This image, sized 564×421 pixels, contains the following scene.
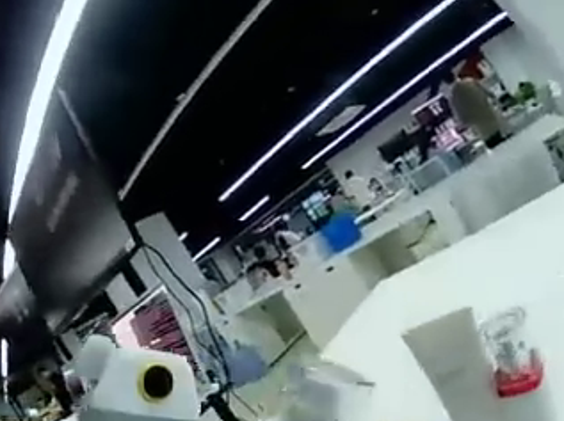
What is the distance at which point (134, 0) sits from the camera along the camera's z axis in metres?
1.991

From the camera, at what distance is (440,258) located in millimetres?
1097

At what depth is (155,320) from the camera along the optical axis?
2.453 ft

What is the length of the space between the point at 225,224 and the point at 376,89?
3039mm

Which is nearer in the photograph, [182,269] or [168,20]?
[168,20]

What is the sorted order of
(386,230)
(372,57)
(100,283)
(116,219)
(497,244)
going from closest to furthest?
(116,219) < (100,283) < (497,244) < (386,230) < (372,57)

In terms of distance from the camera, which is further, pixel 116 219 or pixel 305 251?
pixel 305 251

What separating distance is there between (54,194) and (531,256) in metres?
0.998

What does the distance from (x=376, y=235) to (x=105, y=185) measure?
239.5cm

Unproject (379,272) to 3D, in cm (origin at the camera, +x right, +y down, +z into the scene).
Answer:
(81.7, 49.0, 299.3)

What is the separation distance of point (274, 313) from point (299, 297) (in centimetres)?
91.4

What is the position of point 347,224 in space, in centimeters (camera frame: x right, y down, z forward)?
(56.8, 11.2, 319.4)

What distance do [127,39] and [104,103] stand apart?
0.654m

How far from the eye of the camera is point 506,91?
15.304ft

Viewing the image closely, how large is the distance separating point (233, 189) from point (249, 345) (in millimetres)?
2450

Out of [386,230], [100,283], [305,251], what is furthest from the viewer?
[305,251]

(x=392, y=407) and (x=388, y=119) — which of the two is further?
(x=388, y=119)

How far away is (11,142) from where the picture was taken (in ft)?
6.960

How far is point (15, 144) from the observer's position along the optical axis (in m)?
2.165

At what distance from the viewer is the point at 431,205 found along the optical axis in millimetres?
2454

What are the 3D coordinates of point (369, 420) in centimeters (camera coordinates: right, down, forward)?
(14.3, 30.8, 49.0)

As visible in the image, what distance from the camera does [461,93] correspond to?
352.4cm

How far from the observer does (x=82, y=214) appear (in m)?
0.632
